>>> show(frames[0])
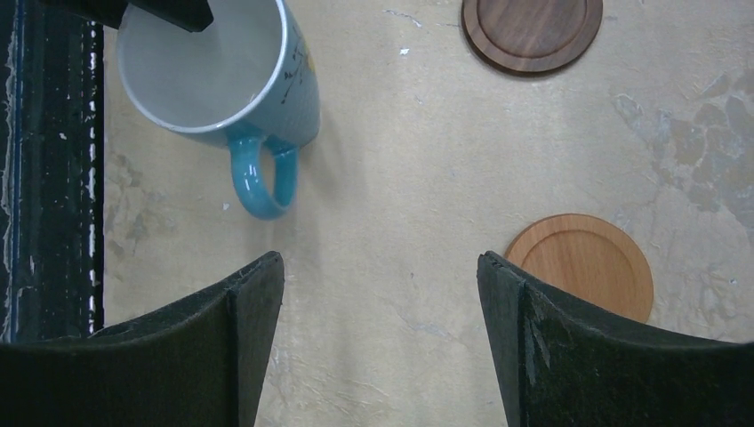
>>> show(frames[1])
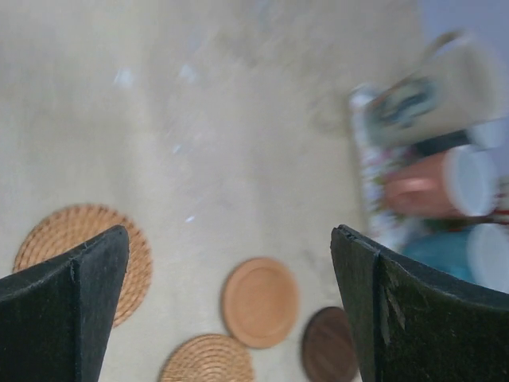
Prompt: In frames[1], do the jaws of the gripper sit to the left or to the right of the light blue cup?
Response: Left

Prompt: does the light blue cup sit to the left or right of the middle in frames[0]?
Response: Left

